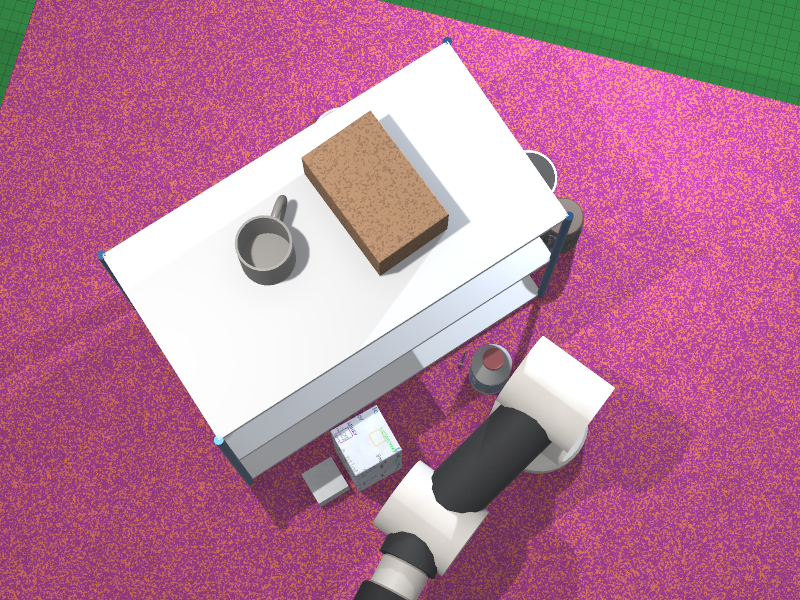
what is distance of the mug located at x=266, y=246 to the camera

That's 212 cm.

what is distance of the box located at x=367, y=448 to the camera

That's 231 cm.

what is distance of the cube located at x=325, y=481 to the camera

That's 246 cm.

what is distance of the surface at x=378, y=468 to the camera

That's 236 cm.

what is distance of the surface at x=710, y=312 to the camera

That's 256 cm.

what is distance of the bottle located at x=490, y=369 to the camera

That's 240 cm.

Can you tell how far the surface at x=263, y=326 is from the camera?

210 cm from the camera.

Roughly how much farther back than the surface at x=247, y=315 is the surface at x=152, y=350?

The surface at x=152, y=350 sits 44 cm further back.

